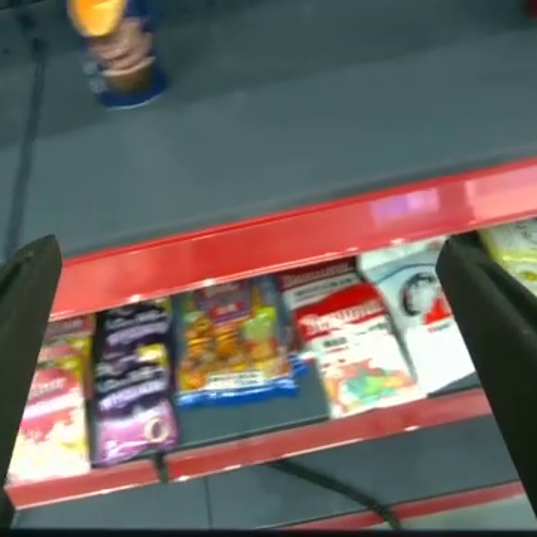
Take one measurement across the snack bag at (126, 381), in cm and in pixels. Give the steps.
Real size: about 11.4 cm
Opposite edges: (94, 383), (170, 380)
Size in pixels = sqrt((170 - 94)^2 + (383 - 380)^2) = 76 px
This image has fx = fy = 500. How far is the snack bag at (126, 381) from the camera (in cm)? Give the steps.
Depth = focal length * real size / size in pixels = 500 * 11.4 / 76 = 75.0 cm
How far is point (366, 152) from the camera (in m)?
0.34
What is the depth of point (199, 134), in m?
0.38
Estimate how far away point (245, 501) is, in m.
0.97
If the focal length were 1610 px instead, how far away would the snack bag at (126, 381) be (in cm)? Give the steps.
Depth = focal length * real size / size in pixels = 1610 * 11.4 / 76 = 241.5 cm
